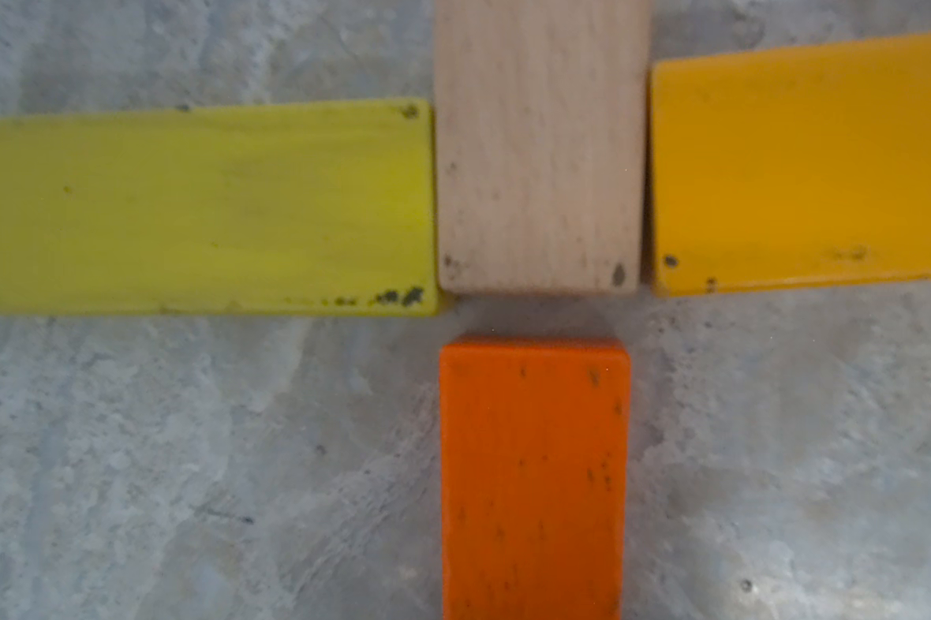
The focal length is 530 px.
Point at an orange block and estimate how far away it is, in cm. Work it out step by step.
Position in the image: (535, 399)
Endpoints: (443, 578), (621, 578)
Size in the image = 621 - 443 = 178 px
Physical size ≈ 2.8 cm
Distance = focal length × physical size / size in the image = 530 × 2.8 / 178 = 8.3 cm
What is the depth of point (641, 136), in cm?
7.1
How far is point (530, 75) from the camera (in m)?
0.071
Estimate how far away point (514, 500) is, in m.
0.081
